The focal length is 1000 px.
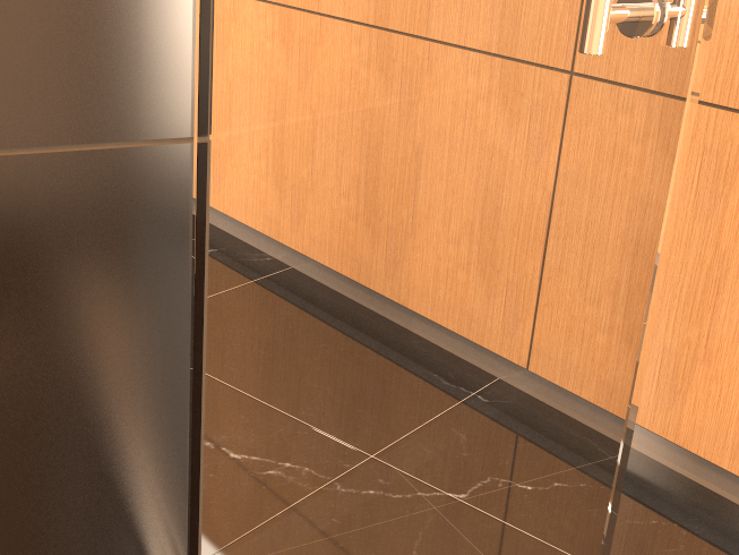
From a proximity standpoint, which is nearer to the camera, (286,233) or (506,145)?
(506,145)

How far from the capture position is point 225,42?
1505 mm

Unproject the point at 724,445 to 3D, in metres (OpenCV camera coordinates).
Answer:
(0.84, 0.40, 2.40)

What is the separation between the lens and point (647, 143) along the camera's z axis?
986mm

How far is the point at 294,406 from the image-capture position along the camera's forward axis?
61.0 inches

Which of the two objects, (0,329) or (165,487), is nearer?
(0,329)

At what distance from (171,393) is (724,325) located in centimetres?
130

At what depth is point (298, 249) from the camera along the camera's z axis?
1464 mm

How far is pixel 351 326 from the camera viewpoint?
1.40 metres

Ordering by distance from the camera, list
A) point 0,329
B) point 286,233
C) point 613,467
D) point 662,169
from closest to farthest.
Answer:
point 662,169 → point 613,467 → point 286,233 → point 0,329

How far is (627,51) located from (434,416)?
0.54m

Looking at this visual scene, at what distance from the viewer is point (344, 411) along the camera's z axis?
145 cm

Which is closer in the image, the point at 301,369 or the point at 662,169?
the point at 662,169

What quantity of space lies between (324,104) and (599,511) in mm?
629

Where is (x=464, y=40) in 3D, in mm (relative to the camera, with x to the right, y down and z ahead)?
(108, -270, 1140)

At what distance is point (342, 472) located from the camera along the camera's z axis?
149 cm

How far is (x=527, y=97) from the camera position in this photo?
1087 millimetres

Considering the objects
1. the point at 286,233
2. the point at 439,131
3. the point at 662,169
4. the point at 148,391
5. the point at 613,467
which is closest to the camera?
the point at 662,169

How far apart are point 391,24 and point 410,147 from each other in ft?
0.50

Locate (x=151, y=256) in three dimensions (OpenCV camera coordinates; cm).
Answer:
(-37, -4, 167)

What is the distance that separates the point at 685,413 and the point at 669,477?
193 millimetres

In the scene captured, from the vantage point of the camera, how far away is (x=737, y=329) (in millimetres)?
2311

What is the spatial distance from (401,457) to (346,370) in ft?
0.48
